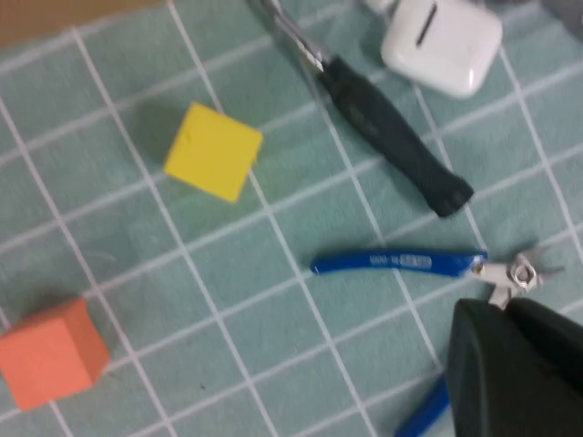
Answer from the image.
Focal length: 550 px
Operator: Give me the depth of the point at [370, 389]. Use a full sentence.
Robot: The camera is separated from the point at [370, 389] by 29.9 centimetres.
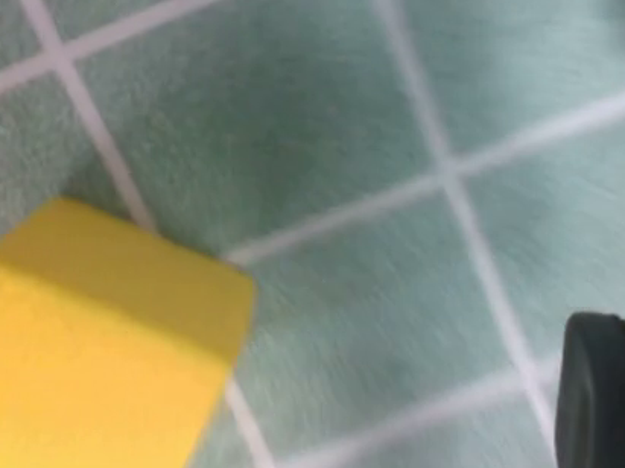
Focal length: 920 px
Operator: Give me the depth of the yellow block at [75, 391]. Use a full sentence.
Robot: The camera is separated from the yellow block at [75, 391] by 12.1 centimetres.
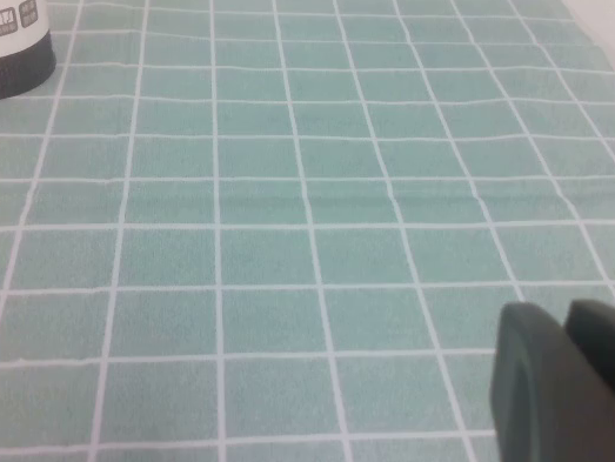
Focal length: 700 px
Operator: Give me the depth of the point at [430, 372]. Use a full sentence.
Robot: The camera is separated from the point at [430, 372] by 31.5 centimetres.
